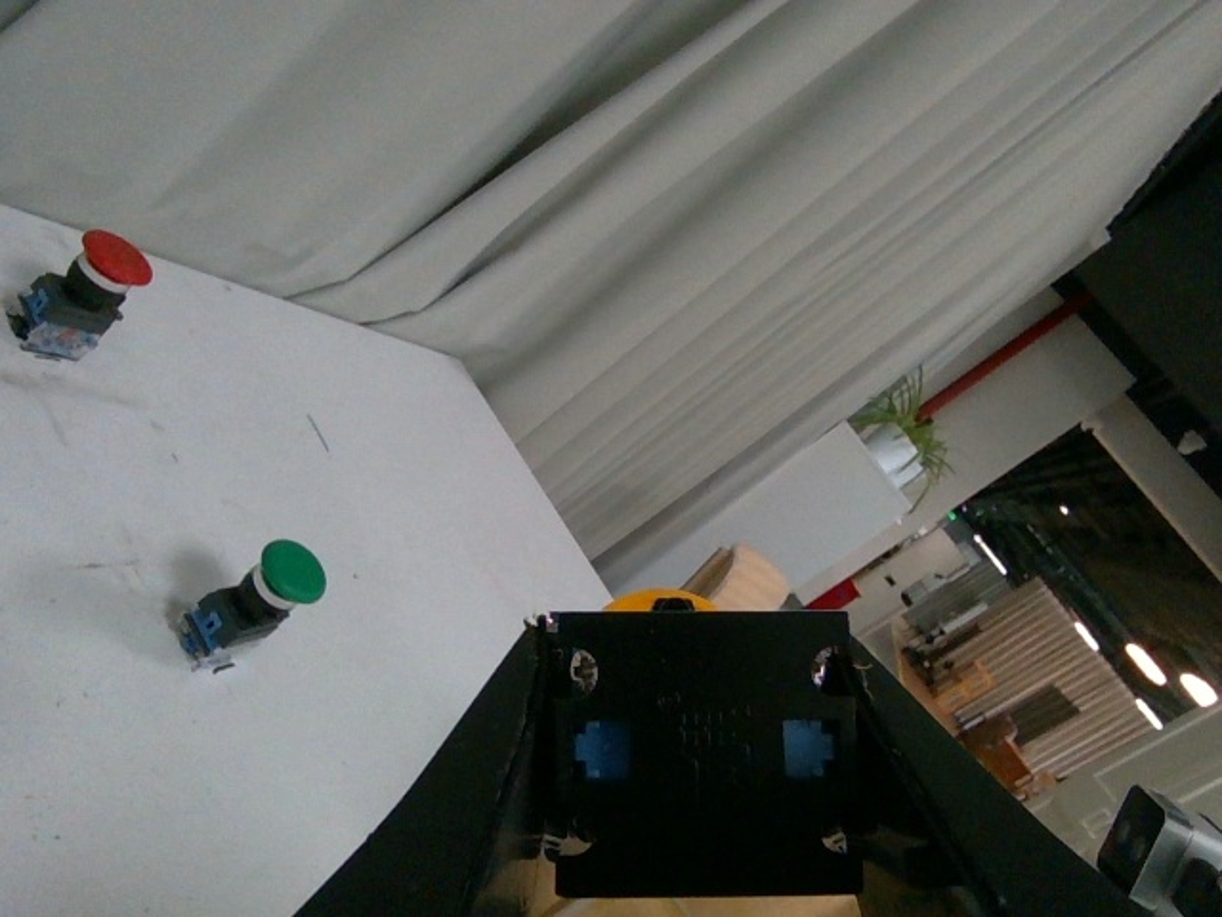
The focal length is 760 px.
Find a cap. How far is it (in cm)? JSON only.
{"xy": [294, 574], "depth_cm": 38.9}
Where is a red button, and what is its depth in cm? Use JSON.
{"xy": [117, 258], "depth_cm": 42.2}
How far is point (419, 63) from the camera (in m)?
0.53
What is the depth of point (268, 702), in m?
0.42
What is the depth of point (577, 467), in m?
1.29
